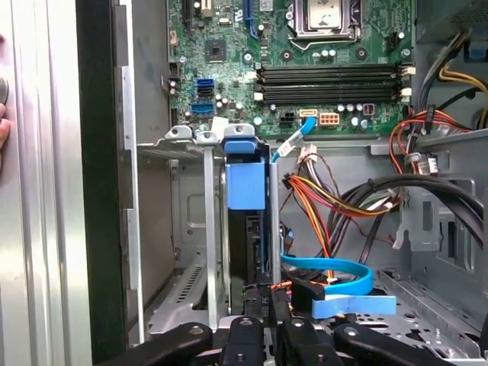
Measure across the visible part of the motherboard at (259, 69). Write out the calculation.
Actual size ≈ 23.9 cm
Edges: (170, 69), (414, 69)
Size in pixels = 414 - 170 = 244 px
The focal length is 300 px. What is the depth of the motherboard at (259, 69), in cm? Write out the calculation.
Depth = focal length · actual size / size in pixels = 300 · 23.9 / 244 = 29.4 cm
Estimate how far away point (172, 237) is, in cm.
32.4
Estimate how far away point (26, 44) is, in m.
0.33
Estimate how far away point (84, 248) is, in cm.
34.2
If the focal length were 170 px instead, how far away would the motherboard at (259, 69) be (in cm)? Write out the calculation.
Depth = focal length · actual size / size in pixels = 170 · 23.9 / 244 = 16.7 cm
